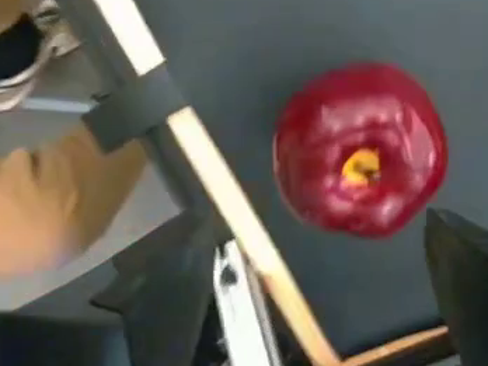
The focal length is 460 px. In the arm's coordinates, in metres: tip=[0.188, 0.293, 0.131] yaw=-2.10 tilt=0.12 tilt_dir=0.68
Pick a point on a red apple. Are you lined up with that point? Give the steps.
Red apple: at (359, 136)
Spot straight below the gripper: (332, 151)
Gap right in the picture ≈ 0.009 m
Gap up in the picture ≈ 0.006 m
Picture right, in the arm's axes = (cos(yaw), sin(yaw)) = (cos(-2.10), sin(-2.10)) = (-0.505, -0.863)
Picture up, in the arm's axes = (-sin(yaw), cos(yaw)) = (0.863, -0.505)
Move = gap right × picture right + gap up × picture up = 0.009 × (-0.505, -0.863) + 0.006 × (0.863, -0.505) = (0.001, -0.011) m
New position = tip + move = (0.188, 0.293) + (0.001, -0.011) = (0.189, 0.282) m
Distance to move = √(0.001² + (-0.011)²) = 0.011 m
Lined up (within 0.02 m)? 0.011 < 0.02, so yes
